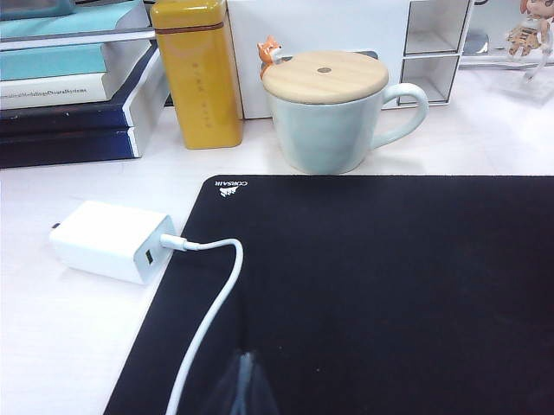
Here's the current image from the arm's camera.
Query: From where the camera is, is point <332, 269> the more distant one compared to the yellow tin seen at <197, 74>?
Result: No.
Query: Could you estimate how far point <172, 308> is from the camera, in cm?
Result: 25 centimeters.
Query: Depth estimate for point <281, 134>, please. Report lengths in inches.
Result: 14 inches.
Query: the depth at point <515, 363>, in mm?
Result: 205 millimeters.
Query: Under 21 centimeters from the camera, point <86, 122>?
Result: No.
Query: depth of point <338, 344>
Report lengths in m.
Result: 0.22 meters.
